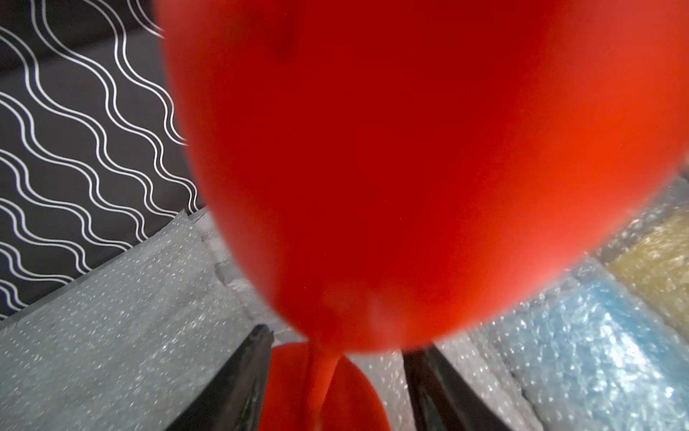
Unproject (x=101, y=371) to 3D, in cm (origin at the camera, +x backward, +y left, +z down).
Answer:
(-25.2, 24.9, 16.3)

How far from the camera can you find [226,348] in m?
0.248

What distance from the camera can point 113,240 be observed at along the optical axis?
13.59 inches

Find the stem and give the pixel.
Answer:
(324, 377)

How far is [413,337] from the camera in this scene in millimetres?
87

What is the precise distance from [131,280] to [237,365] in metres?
0.345

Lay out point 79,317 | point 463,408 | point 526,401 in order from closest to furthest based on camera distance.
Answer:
point 463,408
point 526,401
point 79,317

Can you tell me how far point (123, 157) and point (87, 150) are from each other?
3.2cm

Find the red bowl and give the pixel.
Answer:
(409, 148)

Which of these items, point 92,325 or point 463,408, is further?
point 92,325

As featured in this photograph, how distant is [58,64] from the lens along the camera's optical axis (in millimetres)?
233

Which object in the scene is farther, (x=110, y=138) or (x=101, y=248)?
(x=101, y=248)

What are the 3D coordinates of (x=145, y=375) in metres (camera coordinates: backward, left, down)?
(-0.243, 0.196, 0.160)

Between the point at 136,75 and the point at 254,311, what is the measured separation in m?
0.276

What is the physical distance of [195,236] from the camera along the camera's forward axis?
0.347m

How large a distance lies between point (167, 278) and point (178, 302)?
0.043 metres

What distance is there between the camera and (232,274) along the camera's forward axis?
29.9 cm

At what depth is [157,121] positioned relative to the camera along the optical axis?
0.296 metres

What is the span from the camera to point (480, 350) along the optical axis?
0.216 metres
